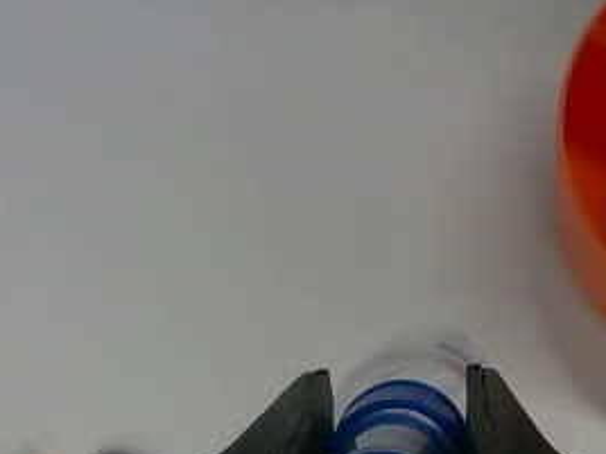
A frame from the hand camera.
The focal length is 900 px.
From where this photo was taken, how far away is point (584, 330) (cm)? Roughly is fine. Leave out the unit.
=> 35
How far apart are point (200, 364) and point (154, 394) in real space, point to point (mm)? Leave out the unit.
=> 22
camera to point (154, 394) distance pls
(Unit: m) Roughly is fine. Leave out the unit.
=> 0.38
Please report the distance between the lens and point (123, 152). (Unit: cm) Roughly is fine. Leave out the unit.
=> 42
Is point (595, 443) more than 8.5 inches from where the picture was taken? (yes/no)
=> yes
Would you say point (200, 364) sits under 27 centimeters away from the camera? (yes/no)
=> no
